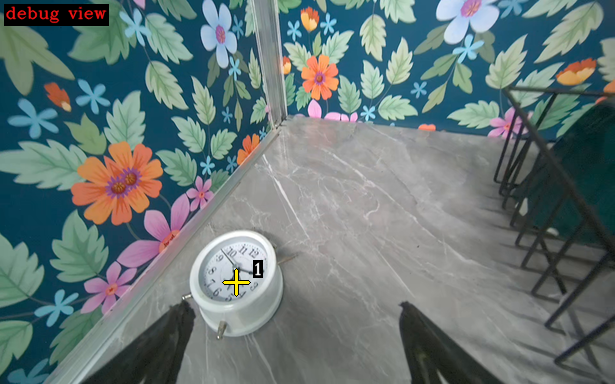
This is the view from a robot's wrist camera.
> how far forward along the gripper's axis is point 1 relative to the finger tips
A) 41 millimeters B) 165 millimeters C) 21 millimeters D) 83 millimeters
D
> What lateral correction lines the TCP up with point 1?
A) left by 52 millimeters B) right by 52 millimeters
A
